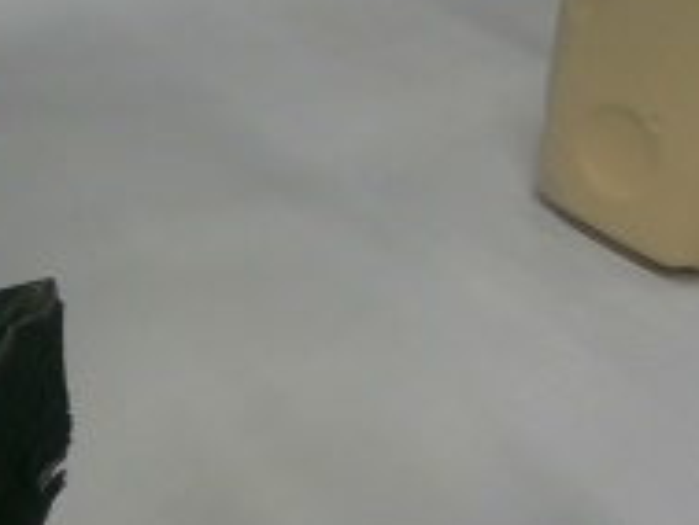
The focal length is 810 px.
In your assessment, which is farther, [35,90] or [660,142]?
[35,90]

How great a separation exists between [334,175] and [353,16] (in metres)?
0.16

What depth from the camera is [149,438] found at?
0.771ft

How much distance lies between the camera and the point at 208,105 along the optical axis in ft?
1.26

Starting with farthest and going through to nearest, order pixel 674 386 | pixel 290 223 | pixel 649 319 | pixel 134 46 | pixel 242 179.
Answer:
pixel 134 46 → pixel 242 179 → pixel 290 223 → pixel 649 319 → pixel 674 386

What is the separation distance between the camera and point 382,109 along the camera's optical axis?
37.8cm

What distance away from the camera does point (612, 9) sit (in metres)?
0.25

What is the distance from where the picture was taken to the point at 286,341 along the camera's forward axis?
264mm

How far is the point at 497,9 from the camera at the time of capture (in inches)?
18.17

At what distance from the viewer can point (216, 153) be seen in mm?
351

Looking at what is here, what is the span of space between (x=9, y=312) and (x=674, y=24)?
0.22m

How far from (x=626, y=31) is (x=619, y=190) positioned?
0.06 metres

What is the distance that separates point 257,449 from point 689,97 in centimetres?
16.5

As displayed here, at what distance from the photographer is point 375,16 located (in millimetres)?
456

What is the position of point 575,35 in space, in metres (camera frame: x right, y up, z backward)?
(0.073, 0.074, -0.268)

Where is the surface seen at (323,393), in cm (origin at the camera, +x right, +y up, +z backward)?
(-0.8, -4.1, -24.8)

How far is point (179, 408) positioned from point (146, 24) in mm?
285

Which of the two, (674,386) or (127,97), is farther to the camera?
(127,97)

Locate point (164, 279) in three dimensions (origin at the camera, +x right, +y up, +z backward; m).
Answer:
(-0.067, -0.006, -0.289)

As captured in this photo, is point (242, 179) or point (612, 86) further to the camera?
point (242, 179)

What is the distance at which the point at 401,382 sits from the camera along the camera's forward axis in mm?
251

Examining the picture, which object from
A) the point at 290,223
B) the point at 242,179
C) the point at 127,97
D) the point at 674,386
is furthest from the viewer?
the point at 127,97
